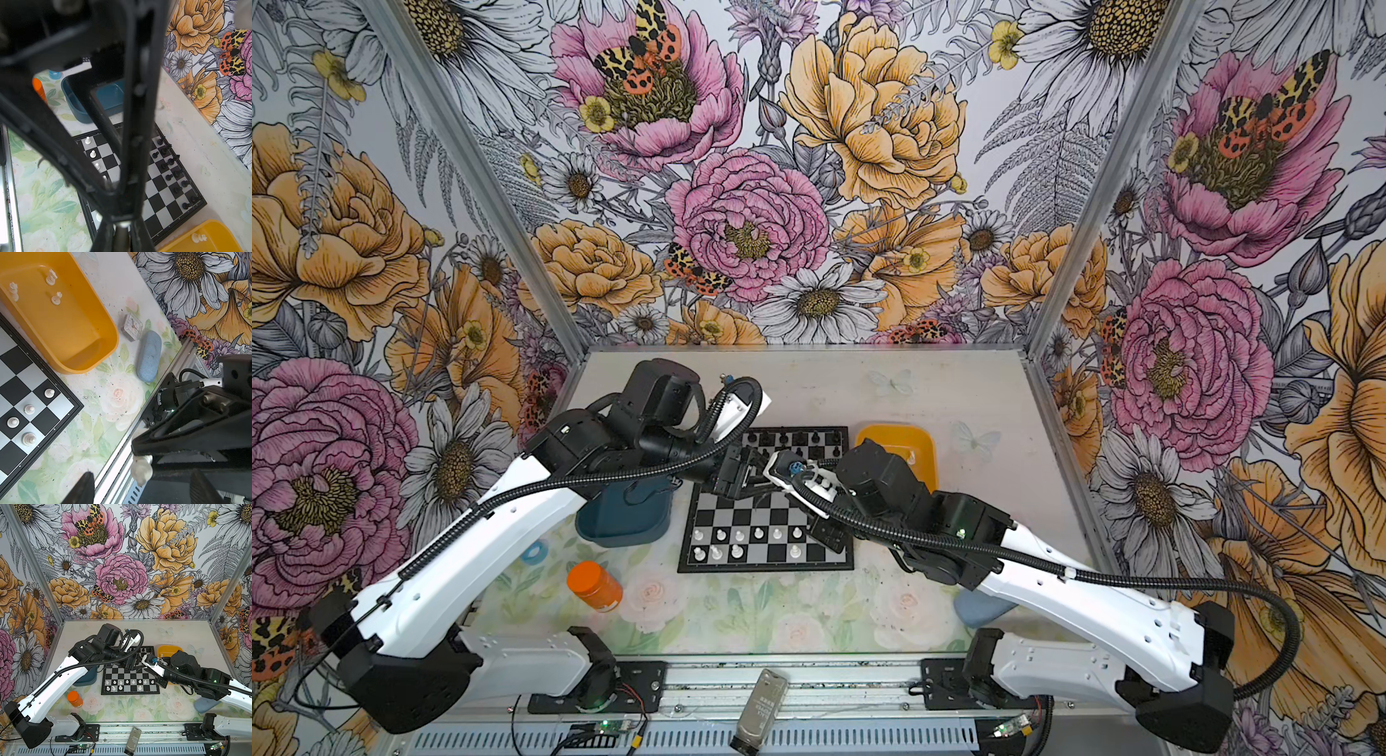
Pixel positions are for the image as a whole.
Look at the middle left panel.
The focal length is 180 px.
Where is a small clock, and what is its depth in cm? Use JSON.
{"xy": [131, 326], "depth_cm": 50.7}
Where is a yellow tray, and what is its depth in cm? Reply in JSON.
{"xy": [88, 317], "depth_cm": 43.8}
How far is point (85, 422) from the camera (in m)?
0.395
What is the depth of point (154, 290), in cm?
70.0
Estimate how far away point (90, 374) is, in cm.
42.4
